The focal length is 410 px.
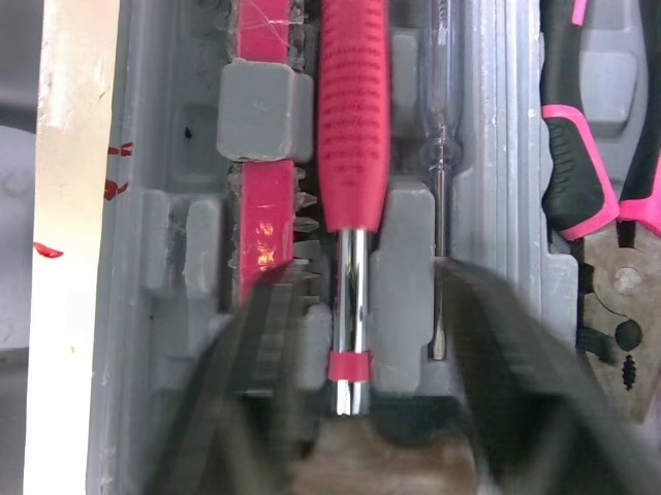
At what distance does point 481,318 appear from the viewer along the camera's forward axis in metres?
0.078

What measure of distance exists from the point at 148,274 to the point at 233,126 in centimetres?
5.4

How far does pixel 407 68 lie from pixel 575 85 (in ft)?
0.178

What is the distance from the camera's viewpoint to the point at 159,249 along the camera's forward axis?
0.417 ft

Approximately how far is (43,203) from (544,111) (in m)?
0.169

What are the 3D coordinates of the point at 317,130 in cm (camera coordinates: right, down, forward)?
(-0.5, -3.8, 13.1)

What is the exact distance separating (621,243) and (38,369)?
193 mm

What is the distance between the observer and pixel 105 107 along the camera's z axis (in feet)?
0.438

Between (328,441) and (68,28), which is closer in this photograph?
(328,441)

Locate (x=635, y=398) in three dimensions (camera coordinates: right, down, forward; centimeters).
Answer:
(9.7, 4.9, 12.8)

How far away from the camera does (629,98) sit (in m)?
0.130

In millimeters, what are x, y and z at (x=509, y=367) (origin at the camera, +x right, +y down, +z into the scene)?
(29, 20, 65)

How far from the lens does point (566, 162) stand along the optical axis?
12.6 cm

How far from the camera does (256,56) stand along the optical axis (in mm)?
127

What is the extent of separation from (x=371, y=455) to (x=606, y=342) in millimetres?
82

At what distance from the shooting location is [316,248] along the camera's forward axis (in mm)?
128

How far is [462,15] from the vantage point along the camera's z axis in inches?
5.17

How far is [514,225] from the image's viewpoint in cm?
12.6

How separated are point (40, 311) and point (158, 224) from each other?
0.053m
